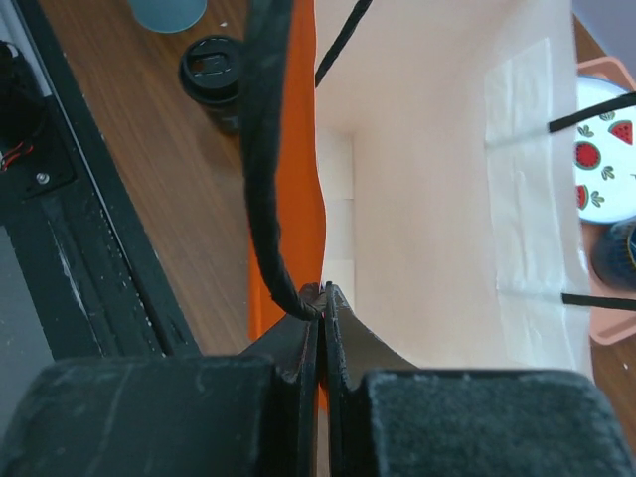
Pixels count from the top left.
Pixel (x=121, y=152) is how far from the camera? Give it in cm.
50.7
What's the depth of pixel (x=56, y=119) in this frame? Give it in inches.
20.2
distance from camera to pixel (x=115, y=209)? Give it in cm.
48.9
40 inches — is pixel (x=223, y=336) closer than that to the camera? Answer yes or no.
yes
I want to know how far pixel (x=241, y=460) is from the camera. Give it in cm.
3.1
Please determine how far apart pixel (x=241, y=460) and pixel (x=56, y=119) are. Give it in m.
0.623
